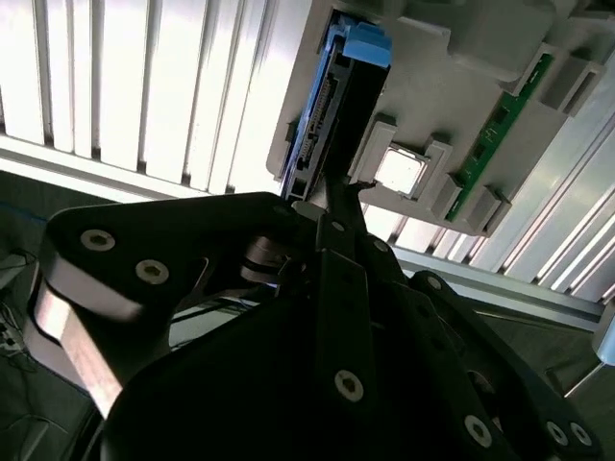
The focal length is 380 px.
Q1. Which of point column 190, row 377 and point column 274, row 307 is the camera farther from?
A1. point column 274, row 307

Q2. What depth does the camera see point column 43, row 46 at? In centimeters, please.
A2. ~28.3 cm

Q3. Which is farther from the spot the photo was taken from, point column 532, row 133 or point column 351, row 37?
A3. point column 532, row 133

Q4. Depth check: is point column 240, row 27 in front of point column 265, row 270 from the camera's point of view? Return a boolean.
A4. false

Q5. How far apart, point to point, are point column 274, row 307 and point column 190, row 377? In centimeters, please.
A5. ~2.6 cm

